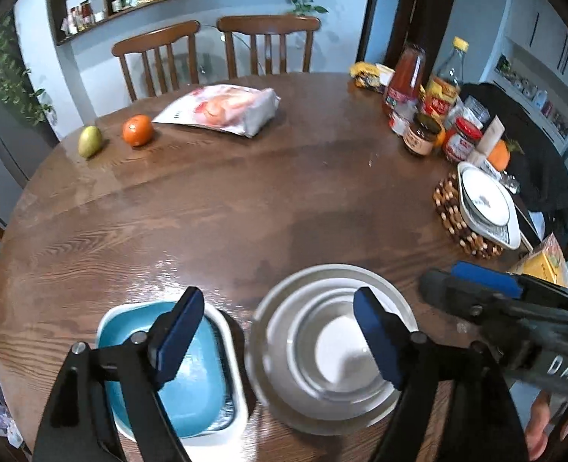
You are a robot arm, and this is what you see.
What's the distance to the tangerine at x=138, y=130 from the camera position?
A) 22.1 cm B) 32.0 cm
B
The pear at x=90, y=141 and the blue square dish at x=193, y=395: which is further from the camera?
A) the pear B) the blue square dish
A
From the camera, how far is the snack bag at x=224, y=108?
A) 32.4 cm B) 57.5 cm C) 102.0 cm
A
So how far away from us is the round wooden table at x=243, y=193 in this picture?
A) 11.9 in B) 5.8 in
A
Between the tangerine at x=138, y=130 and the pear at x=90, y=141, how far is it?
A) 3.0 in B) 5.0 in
B
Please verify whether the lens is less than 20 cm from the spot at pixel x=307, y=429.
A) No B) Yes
B
